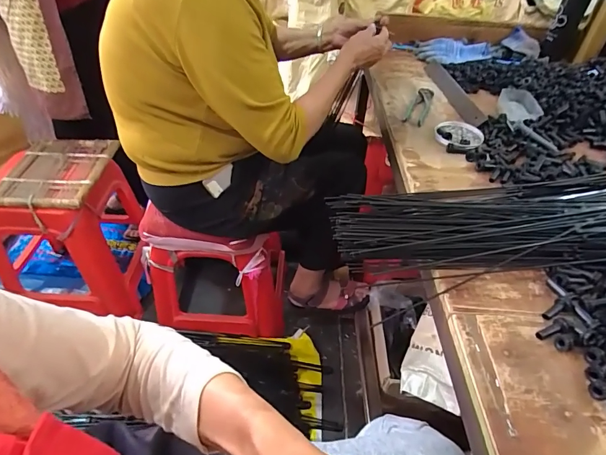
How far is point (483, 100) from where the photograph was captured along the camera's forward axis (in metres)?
0.88

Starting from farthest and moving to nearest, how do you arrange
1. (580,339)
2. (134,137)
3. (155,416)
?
(134,137), (580,339), (155,416)

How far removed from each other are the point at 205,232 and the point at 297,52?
0.50 meters

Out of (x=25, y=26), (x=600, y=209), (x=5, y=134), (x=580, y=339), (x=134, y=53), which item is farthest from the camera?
(x=5, y=134)

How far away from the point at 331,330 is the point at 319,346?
6.2cm

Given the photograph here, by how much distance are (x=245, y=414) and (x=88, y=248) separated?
96.8 centimetres

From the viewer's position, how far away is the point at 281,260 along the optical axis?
4.365 ft

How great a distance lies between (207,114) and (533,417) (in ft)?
2.14

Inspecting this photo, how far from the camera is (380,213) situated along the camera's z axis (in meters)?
0.55

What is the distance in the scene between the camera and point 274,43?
962 mm

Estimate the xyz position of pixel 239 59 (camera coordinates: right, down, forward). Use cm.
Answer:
(-10.3, -27.1, 62.4)

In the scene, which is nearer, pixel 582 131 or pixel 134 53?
pixel 134 53

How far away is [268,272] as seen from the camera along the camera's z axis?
3.625 ft

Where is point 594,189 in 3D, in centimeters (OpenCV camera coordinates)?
(46.8, -6.0, 62.0)

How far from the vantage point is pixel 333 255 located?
1401mm

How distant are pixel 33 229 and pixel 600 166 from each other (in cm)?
124.7

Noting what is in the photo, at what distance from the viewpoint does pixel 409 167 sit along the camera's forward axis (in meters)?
0.68

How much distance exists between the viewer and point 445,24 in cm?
102.3

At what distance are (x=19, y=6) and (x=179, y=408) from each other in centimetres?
108.9

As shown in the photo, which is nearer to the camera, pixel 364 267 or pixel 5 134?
pixel 364 267

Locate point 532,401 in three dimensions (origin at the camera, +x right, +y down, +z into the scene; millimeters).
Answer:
(230, 175, 387)

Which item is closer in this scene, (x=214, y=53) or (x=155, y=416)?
(x=155, y=416)

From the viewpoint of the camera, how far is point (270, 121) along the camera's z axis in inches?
26.44
